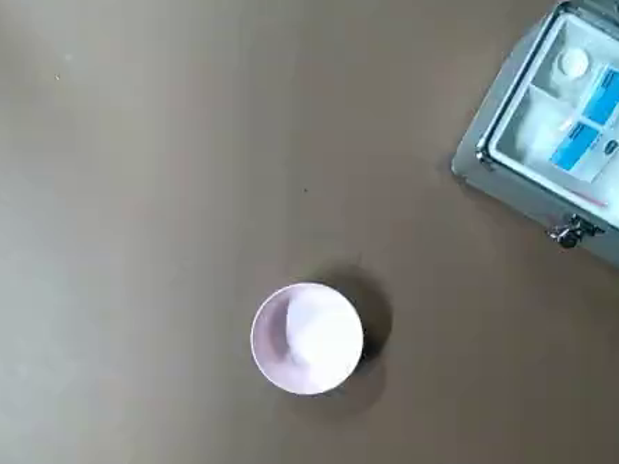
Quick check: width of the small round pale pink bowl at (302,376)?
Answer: It's about 12.1 centimeters across.
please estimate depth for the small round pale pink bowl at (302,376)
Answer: 60.2 centimeters from the camera.
